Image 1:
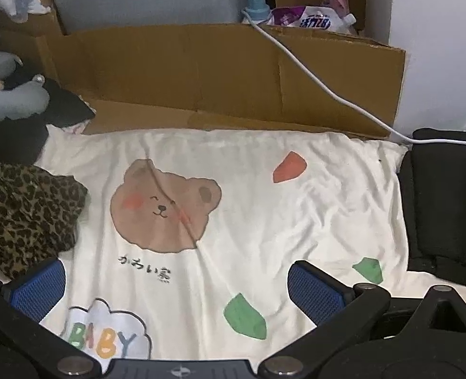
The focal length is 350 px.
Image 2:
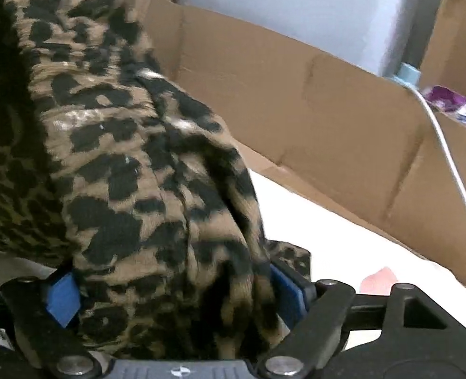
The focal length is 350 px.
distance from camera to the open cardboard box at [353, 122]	51cm
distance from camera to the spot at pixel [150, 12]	66cm
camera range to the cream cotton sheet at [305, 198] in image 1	60cm
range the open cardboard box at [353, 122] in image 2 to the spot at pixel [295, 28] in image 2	19cm
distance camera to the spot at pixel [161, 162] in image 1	69cm
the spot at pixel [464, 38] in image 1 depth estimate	49cm
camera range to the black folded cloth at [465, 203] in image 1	52cm
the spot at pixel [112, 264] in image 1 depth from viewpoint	55cm
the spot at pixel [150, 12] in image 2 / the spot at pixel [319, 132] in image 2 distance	43cm
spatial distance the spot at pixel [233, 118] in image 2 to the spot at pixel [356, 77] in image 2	25cm
